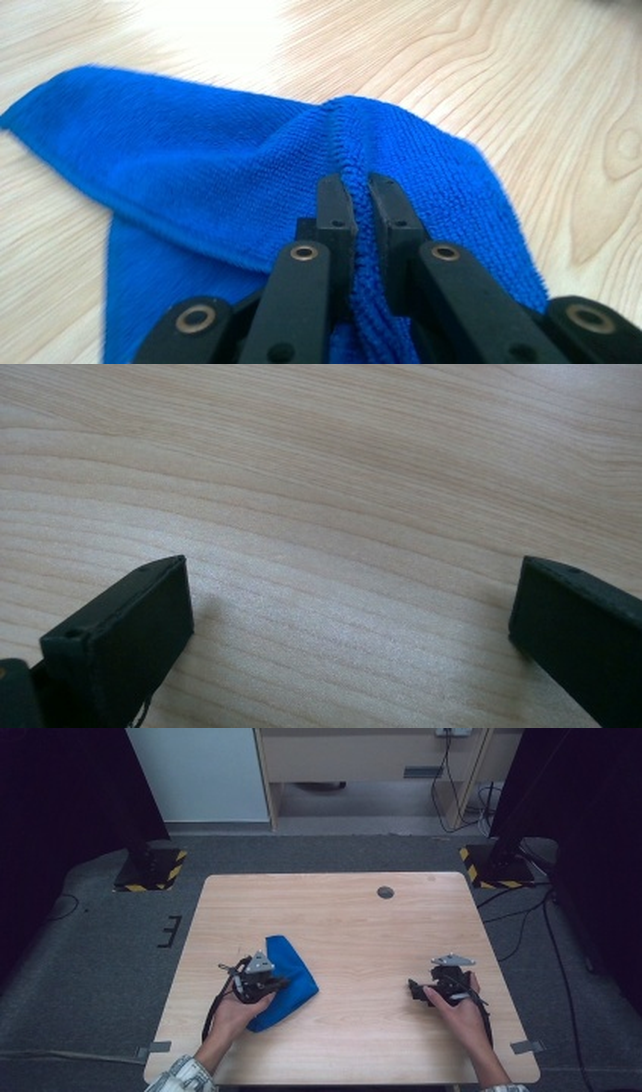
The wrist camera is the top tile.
Tell me how far it is between point [331, 230] and the cloth at [356, 152].
=> Around 5.5 centimeters
depth check: the cloth at [356, 152] beyond point [120, 117]?
=> No
Distance from point [362, 276] to point [440, 182]?
=> Around 5.7 centimeters
